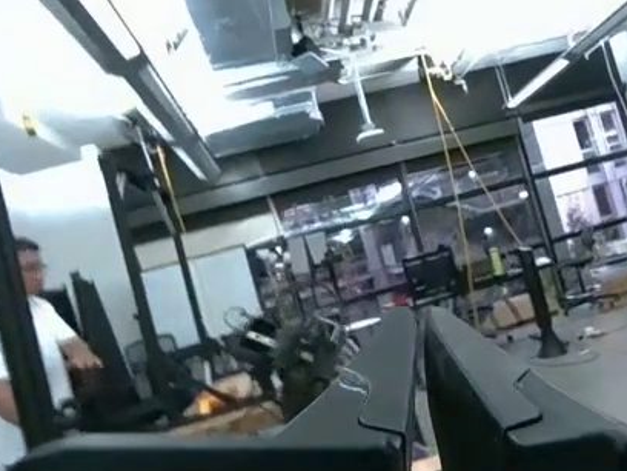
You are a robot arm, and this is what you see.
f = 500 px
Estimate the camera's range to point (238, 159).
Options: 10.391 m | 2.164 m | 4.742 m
4.742 m
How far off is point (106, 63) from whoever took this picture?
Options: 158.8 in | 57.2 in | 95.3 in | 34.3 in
95.3 in
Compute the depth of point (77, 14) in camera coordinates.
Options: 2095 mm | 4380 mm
2095 mm
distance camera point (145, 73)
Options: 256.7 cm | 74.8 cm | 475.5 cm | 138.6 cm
256.7 cm
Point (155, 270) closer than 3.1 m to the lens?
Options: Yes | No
No
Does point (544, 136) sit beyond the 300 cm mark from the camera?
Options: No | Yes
Yes
